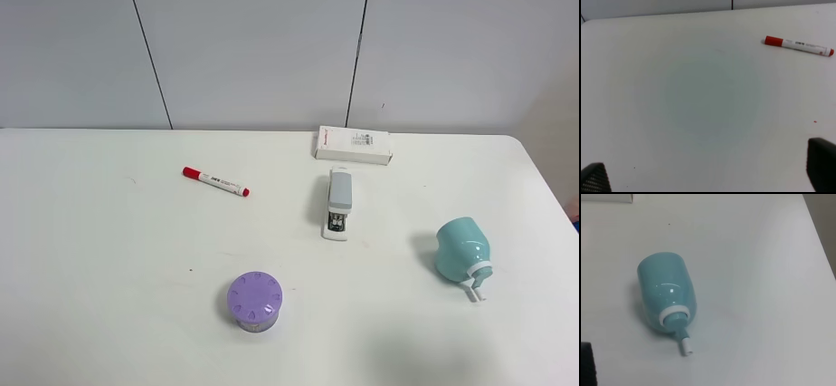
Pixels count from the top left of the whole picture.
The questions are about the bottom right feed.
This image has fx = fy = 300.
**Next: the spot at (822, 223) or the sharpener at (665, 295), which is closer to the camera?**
It's the sharpener at (665, 295).

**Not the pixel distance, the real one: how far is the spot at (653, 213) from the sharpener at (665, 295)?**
~25.4 cm

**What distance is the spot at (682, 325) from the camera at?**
Roughly 35.0 cm from the viewpoint.

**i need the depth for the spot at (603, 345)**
The camera is 38.7 cm from the spot at (603, 345).

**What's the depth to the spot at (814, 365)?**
Roughly 37.4 cm.

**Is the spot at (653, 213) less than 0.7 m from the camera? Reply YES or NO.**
YES

